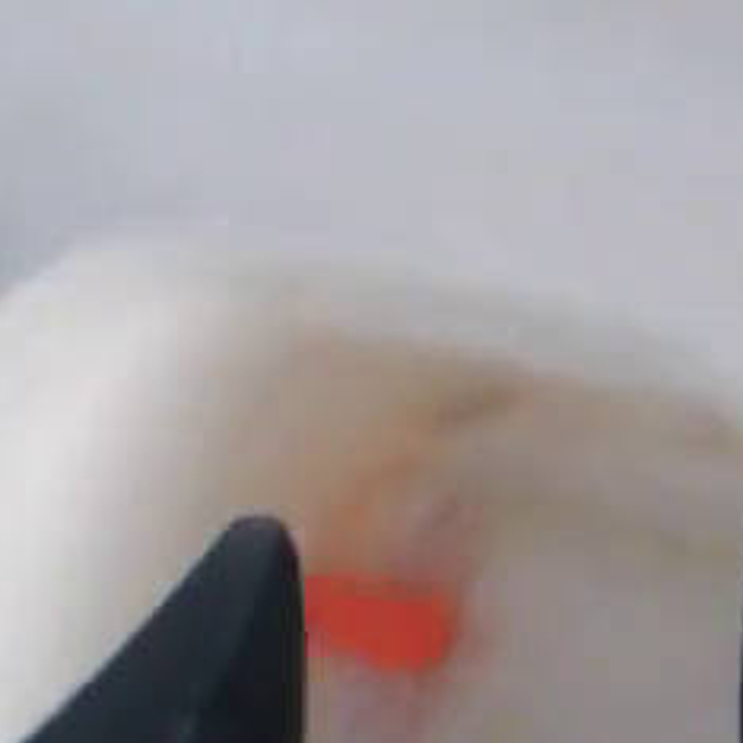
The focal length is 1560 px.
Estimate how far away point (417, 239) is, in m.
0.40
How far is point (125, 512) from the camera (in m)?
0.29
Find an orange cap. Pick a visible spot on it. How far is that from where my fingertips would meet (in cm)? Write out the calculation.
Where the fingertips would meet: pixel (550, 643), depth: about 12.0 cm
Orange cap: pixel (382, 620), depth: about 35.3 cm
Ahead = object depth - fingertip depth = 35.3 - 12.0 = 23.3 cm
Right of the fingertips: about -3.5 cm
Down from the fingertips: about 6.0 cm
Distance = sqrt(ahead^2 + right^2 + down^2) = sqrt(23.3^2 + (-3.5)^2 + 6.0^2) = 24.3 cm
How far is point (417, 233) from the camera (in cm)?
39.6
